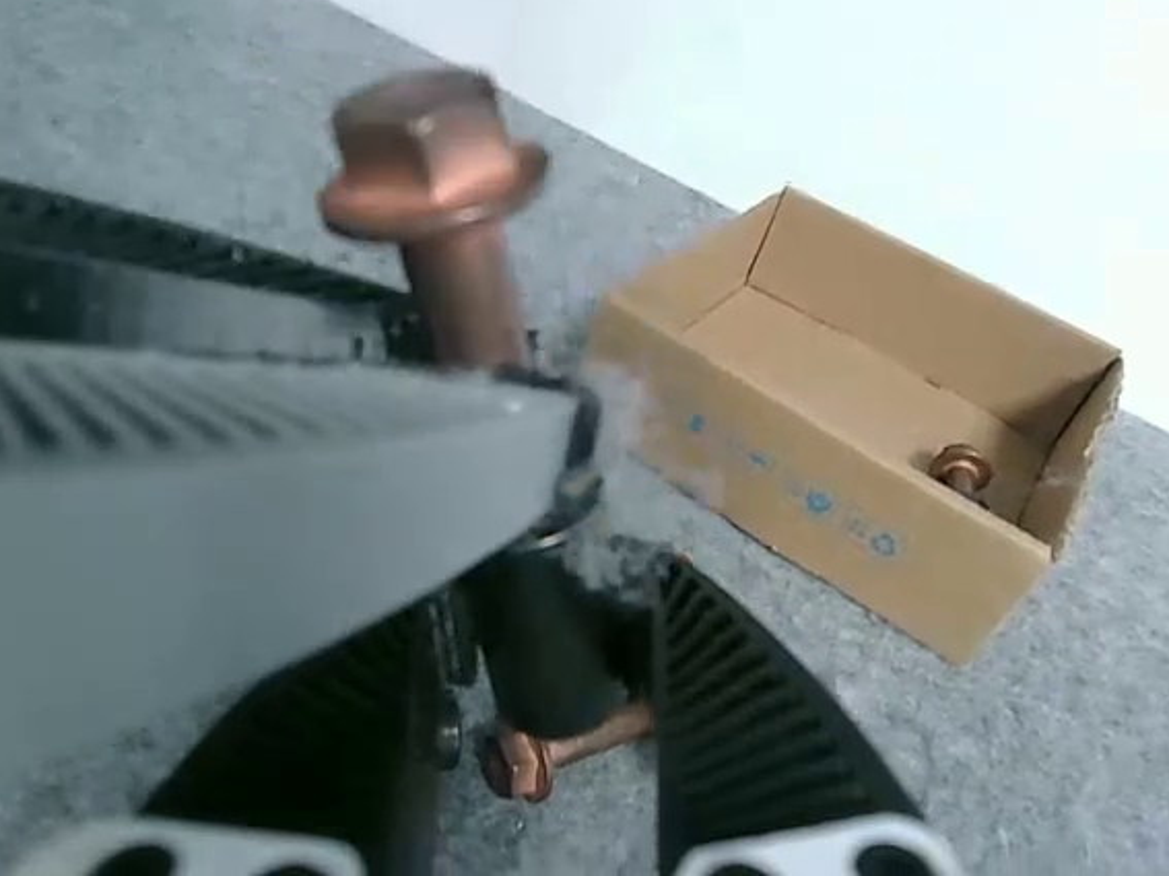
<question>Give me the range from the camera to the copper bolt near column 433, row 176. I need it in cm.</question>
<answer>roughly 7.8 cm</answer>
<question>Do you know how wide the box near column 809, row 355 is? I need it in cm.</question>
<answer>roughly 15.7 cm</answer>
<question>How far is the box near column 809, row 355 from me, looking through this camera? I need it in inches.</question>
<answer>roughly 15.6 in</answer>
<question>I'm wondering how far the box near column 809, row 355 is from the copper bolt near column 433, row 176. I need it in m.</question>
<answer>roughly 0.334 m</answer>
